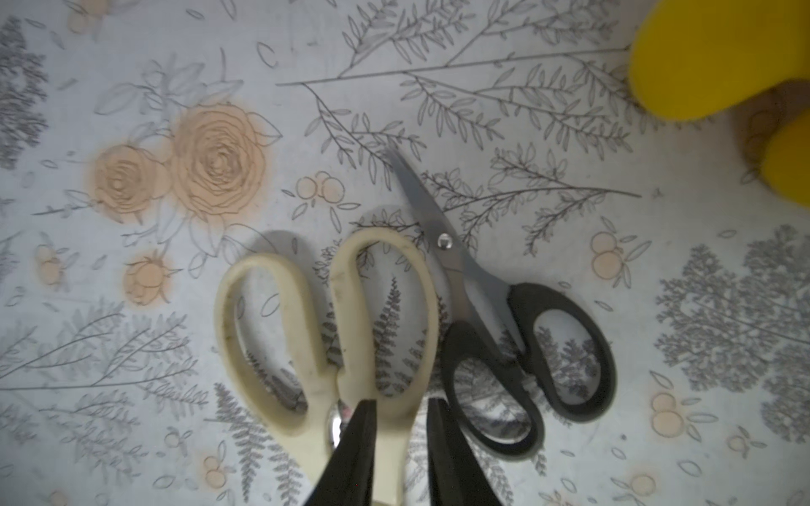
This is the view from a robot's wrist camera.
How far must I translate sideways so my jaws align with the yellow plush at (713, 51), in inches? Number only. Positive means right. 3.2
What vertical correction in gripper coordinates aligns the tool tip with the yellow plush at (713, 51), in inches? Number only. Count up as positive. 3.9
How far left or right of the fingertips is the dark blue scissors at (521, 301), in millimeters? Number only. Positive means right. 42
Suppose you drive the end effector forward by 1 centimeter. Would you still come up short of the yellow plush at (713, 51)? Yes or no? yes
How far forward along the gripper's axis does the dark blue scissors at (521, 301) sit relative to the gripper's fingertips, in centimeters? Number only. 2.1
